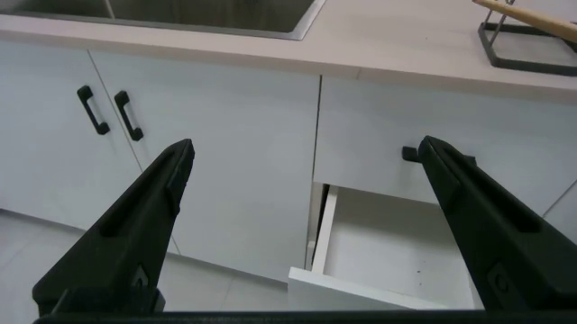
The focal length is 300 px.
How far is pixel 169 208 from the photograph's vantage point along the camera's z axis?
4.10 inches

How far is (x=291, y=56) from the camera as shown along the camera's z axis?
401 mm

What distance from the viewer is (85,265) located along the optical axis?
2.73 inches

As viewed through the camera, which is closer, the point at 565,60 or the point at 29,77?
the point at 565,60

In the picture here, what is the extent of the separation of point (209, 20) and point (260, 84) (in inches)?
20.69

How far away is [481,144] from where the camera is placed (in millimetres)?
421

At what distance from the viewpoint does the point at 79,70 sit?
1.712 feet

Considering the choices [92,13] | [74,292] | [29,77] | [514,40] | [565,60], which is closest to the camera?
[74,292]

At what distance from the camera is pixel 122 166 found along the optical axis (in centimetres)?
67.8

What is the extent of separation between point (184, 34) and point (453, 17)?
48.0 cm

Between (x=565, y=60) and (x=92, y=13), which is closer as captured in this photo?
(x=565, y=60)

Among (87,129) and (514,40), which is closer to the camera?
(514,40)

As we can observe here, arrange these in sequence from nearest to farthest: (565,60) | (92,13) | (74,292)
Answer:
(74,292)
(565,60)
(92,13)

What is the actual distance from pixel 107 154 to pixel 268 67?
18.58 inches

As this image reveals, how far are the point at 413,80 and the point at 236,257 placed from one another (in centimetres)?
65.2

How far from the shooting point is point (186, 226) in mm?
778

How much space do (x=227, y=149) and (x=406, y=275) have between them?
44.5 cm

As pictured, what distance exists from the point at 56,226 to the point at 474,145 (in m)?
1.34

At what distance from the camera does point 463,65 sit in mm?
384

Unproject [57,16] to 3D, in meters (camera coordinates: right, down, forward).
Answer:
(-0.429, -0.281, 0.542)

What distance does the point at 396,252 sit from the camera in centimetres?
64.3

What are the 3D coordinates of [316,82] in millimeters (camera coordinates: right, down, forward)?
(42, -121, 420)

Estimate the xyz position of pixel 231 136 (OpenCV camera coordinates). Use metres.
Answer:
(-0.101, -0.055, 0.530)
